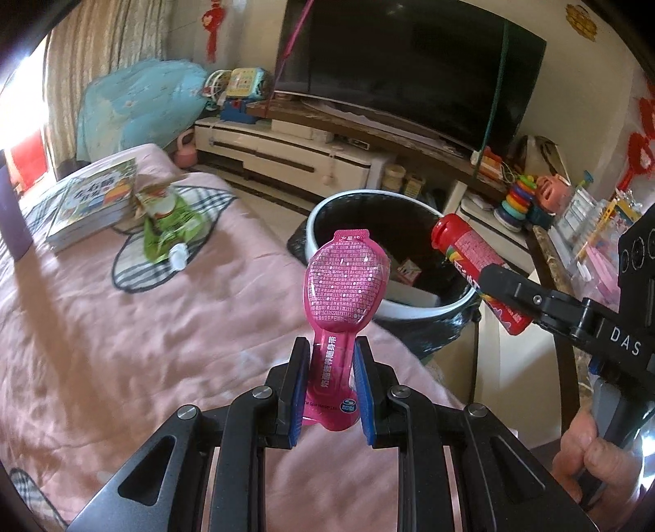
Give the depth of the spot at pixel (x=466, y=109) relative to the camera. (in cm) Around 76.7 cm
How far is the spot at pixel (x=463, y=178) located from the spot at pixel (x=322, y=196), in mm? Around 630 mm
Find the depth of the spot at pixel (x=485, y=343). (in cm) Around 70.5 cm
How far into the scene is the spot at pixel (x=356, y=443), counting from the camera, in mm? Around 146 mm
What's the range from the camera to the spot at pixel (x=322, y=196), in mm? Around 1135 mm
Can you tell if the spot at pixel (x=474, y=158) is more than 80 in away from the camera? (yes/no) No
